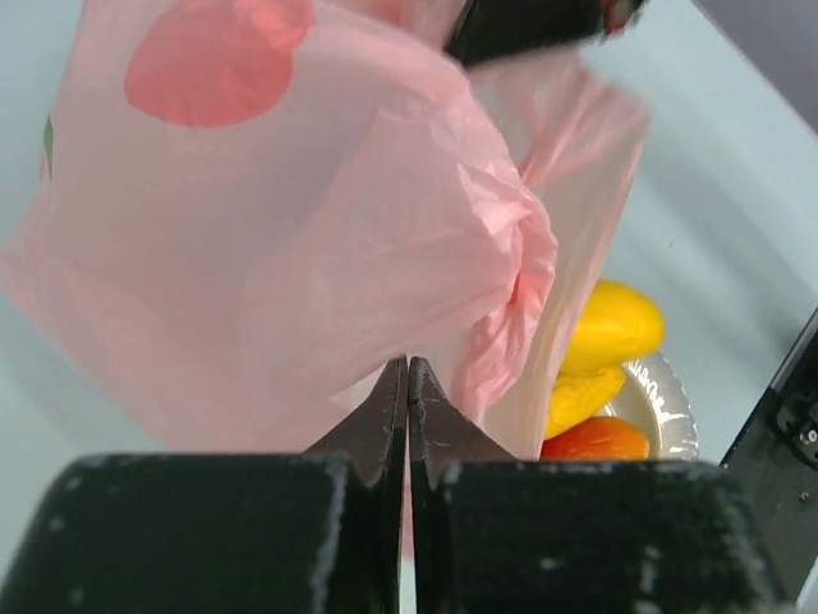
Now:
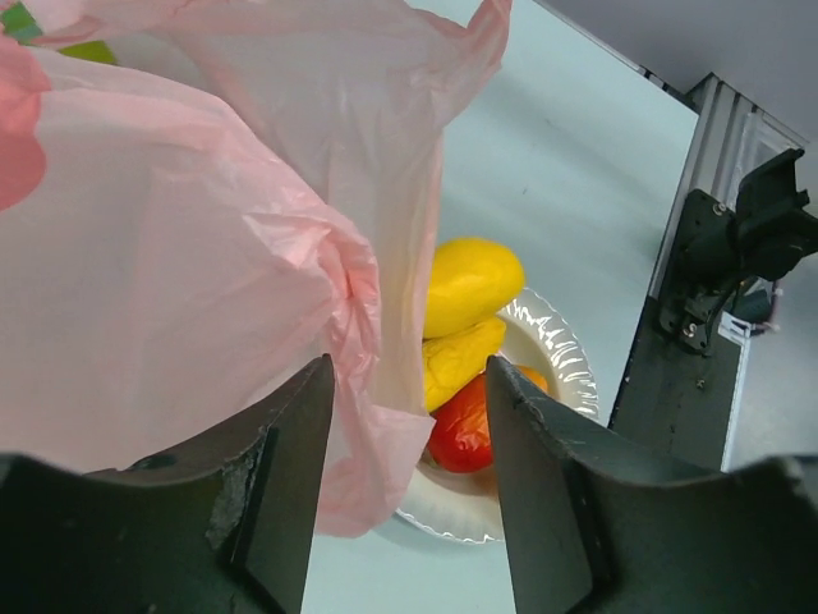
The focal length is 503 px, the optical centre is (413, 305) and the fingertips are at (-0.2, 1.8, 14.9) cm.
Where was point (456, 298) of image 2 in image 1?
[593, 341]
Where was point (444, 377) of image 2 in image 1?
[558, 415]
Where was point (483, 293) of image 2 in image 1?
[621, 343]
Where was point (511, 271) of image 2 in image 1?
[654, 328]
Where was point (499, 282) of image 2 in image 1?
[640, 335]
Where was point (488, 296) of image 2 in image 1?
[625, 346]
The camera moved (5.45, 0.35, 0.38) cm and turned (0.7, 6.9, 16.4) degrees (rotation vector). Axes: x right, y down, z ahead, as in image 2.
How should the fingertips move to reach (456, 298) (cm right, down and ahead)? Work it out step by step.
Same point in image 1: (593, 341)
Lens distortion: small
With the camera's turn undone = (593, 341) rotated by (-0.7, -6.9, -16.4) degrees = (532, 304)
Parallax in x = 532 - 456 = 76 px
Pixels from centre = 532 - 413 = 119 px
Depth = (focal length · move right - pixels from centre · move ahead) / parallax = (503 · 5.45 - 119 · 0.38) / 76 = (2741.35 - 45.22) / 76 = 2696.13 / 76 = 35.5 cm
Right of the camera = (x - centre x) · depth / focal length = (456 - 413) · 35.5 / 503 = 3.0 cm
Down from the camera = (y - centre y) · depth / focal length = (298 - 305) · 35.5 / 503 = -0.5 cm
Offset = (right, down, depth) - fingertips = (3.0, -0.5, 35.5) - (-0.2, 1.8, 14.9) = (3.2, -2.3, 20.6) cm
Between the fingers? no
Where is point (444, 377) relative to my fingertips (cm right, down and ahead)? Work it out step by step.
Same point in image 1: (558, 415)
Lens distortion: small
With the camera's turn undone = (558, 415) rotated by (-0.7, -6.9, -16.4) degrees = (520, 382)
Parallax in x = 520 - 444 = 76 px
Pixels from centre = 520 - 413 = 107 px
Depth = (focal length · move right - pixels from centre · move ahead) / parallax = (503 · 5.45 - 107 · 0.38) / 76 = (2741.35 - 40.66) / 76 = 2700.69 / 76 = 35.5 cm
Right of the camera = (x - centre x) · depth / focal length = (444 - 413) · 35.5 / 503 = 2.2 cm
Down from the camera = (y - centre y) · depth / focal length = (377 - 305) · 35.5 / 503 = 5.1 cm
Offset = (right, down, depth) - fingertips = (2.2, 5.1, 35.5) - (-0.2, 1.8, 14.9) = (2.4, 3.3, 20.6) cm
Between the fingers? no
